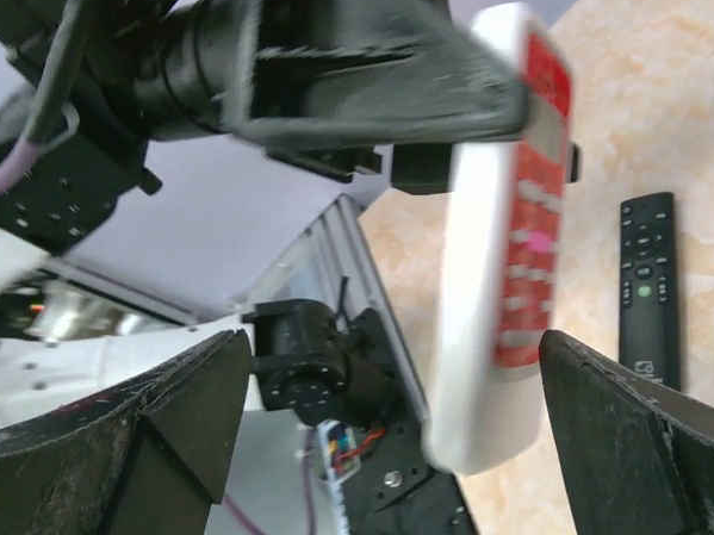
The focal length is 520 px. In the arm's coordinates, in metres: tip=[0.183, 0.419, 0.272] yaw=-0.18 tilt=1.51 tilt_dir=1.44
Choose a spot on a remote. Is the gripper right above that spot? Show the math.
Remote: at (647, 273)
Spot straight below the gripper: (666, 496)
Offset right in the image ≈ 0.035 m, after correcting for the viewing angle (in raw pixels, the point is left of the landing spot)
Offset up in the image ≈ 0.138 m
Image right, in the arm's axes = (cos(yaw), sin(yaw)) = (cos(-0.18), sin(-0.18)) = (0.984, -0.179)
Image up, in the arm's axes = (-sin(yaw), cos(yaw)) = (0.179, 0.984)
Move = offset right × image right + offset up × image up = 0.035 × (0.984, -0.179) + 0.138 × (0.179, 0.984) = (0.059, 0.130) m
Goal = tip + move = (0.183, 0.419) + (0.059, 0.130) = (0.242, 0.549) m
Distance to move = √(0.059² + 0.130²) = 0.143 m
Lined up (within 0.02 m)? 0.143 ≥ 0.02, so no
